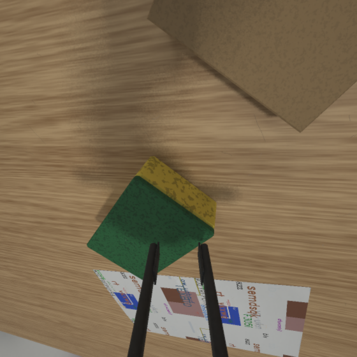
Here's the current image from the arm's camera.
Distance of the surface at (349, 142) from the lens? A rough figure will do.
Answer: I'd estimate 5 in.
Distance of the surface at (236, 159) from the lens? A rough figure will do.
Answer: I'd estimate 6 in.
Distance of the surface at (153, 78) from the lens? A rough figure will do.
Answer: I'd estimate 5 in.
